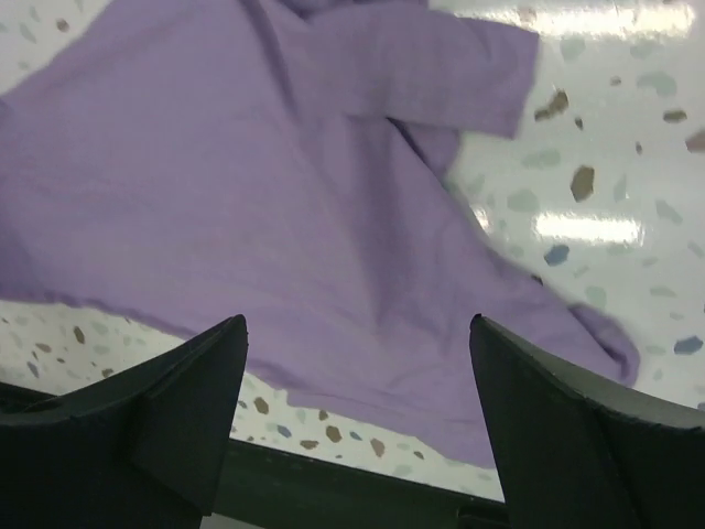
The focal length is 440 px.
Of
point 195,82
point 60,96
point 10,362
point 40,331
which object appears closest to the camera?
point 195,82

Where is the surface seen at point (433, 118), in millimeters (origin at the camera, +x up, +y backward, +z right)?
(89, -253, 42)

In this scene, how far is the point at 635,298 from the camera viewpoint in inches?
10.47

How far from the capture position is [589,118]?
0.772 ft

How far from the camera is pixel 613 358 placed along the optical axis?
28.4cm

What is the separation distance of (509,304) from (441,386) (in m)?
0.086

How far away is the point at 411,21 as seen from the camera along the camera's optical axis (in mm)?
232

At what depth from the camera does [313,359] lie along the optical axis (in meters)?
0.356

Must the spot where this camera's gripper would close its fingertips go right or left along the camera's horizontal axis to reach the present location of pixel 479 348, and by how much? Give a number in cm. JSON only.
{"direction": "right", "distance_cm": 3.9}

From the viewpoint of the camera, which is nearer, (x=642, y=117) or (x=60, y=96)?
(x=642, y=117)

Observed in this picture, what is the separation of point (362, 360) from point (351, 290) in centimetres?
6.1

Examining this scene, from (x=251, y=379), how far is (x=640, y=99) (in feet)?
1.140

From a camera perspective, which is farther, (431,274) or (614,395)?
(431,274)

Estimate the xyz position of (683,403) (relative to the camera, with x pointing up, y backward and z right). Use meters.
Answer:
(-0.088, -0.283, 0.213)

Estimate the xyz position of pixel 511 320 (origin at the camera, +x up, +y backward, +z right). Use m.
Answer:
(-0.033, -0.294, 0.102)

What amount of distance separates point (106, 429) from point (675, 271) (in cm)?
29.4

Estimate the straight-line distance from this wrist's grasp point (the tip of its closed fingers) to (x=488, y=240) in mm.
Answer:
157

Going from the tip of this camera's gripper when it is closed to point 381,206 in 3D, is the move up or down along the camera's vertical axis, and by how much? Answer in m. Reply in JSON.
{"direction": "up", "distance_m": 0.061}

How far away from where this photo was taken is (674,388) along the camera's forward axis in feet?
0.922

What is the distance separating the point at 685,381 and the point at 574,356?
0.227ft

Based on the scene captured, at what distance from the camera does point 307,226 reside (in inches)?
12.10

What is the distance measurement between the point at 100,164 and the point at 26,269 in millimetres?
161

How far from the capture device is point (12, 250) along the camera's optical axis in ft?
1.337

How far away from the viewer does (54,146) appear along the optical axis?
34.4cm

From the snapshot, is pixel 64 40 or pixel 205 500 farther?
pixel 64 40

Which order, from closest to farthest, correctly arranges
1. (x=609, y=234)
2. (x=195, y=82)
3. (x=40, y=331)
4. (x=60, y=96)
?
1. (x=609, y=234)
2. (x=195, y=82)
3. (x=60, y=96)
4. (x=40, y=331)

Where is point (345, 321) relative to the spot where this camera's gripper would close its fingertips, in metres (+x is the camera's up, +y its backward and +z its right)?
(-0.020, -0.183, -0.011)
